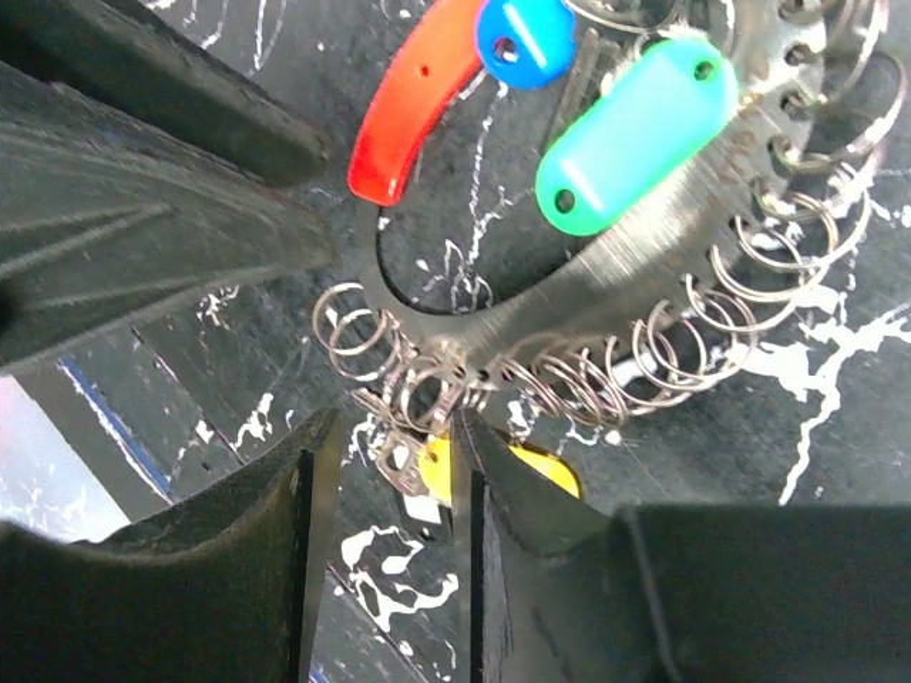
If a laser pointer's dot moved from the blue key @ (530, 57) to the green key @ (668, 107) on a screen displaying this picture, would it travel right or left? Right.
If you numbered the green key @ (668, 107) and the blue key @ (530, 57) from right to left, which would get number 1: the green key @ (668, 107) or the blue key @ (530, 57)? The green key.
